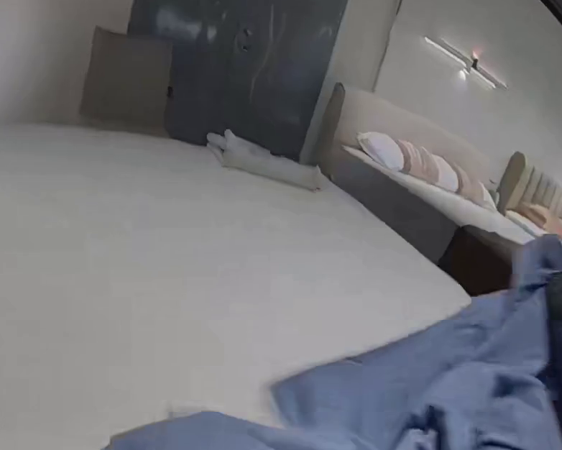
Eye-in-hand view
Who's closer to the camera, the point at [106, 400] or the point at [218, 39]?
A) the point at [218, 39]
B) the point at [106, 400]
B
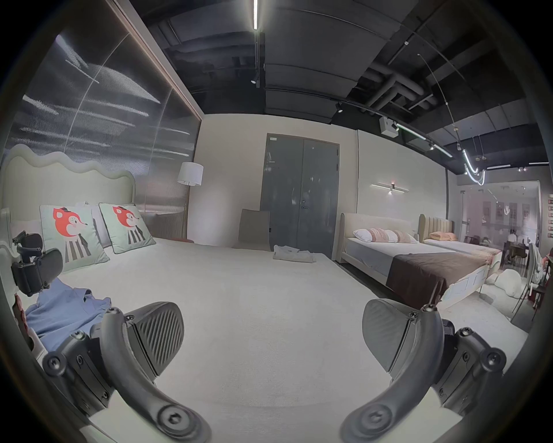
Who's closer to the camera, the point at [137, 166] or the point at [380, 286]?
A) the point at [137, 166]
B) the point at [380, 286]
A
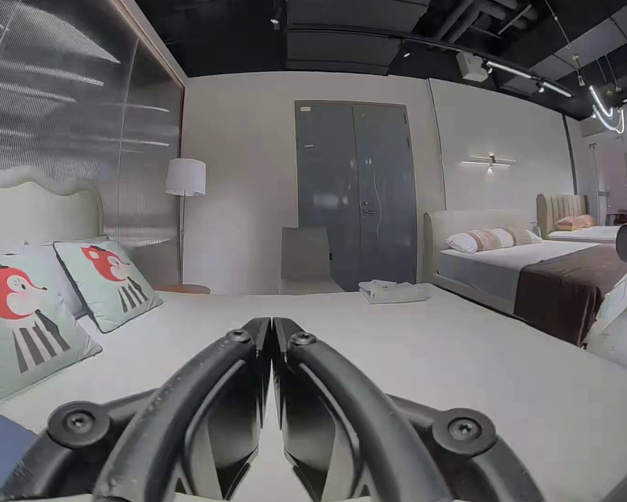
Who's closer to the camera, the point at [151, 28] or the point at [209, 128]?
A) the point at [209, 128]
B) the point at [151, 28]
B
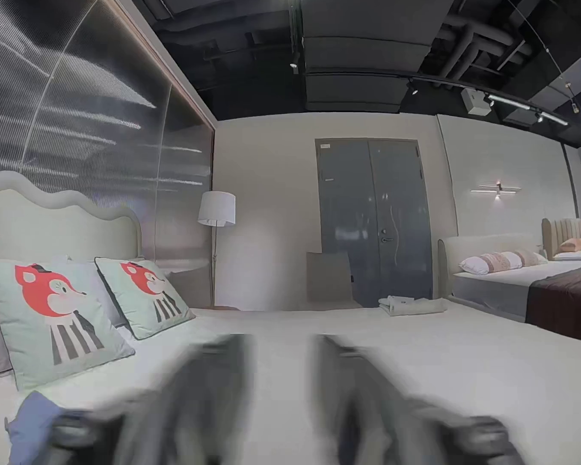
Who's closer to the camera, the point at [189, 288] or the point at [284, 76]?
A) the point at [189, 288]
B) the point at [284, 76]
A
